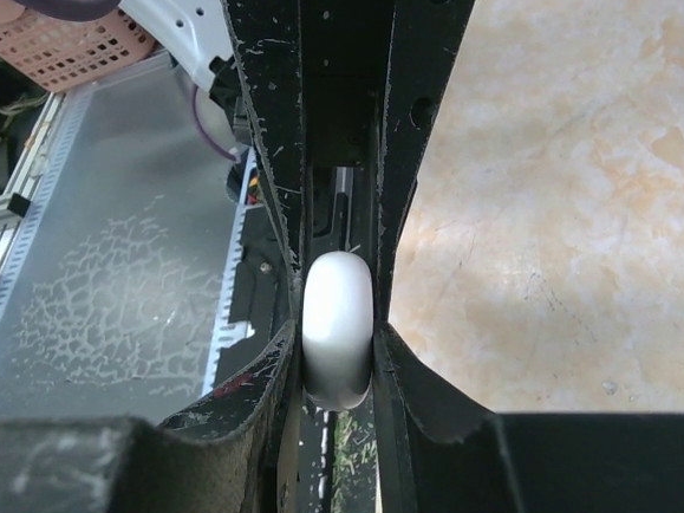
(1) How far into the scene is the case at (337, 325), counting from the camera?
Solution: 12.8 cm
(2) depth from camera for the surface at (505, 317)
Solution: 35.0 cm
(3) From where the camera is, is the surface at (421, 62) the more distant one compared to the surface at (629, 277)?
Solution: no
